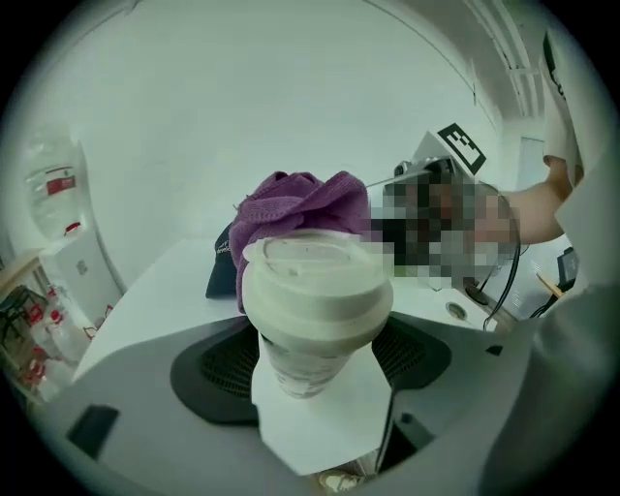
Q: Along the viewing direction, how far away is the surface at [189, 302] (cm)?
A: 24 cm
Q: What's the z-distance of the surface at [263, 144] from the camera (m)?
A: 0.45 m
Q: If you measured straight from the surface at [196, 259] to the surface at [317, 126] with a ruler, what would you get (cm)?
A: 63 cm
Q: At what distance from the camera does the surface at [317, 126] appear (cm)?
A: 46 cm
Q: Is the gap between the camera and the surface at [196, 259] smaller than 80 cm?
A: Yes
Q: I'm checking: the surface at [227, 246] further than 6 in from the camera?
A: Yes
